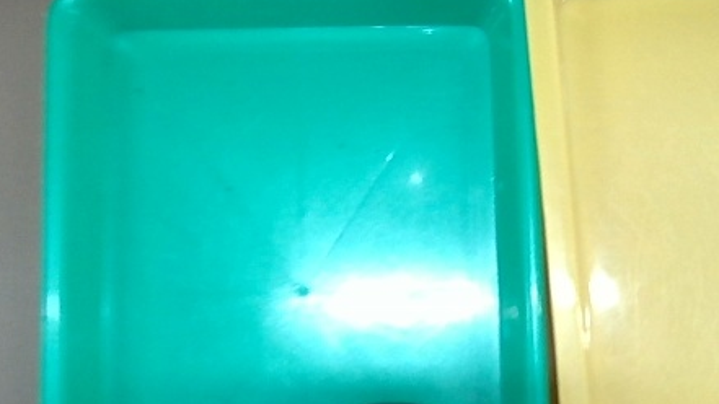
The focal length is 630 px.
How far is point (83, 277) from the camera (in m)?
0.324
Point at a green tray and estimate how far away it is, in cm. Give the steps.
Pixel: (292, 206)
Edges: (45, 291), (542, 272)
Size in the image = sqrt((542 - 45)**2 + (291 - 272)**2) = 497 px
Actual size ~ 24.9 cm
Depth = focal length * actual size / size in the image = 630 * 24.9 / 497 = 31.6 cm
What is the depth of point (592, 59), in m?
0.354
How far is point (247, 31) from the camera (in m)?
0.350
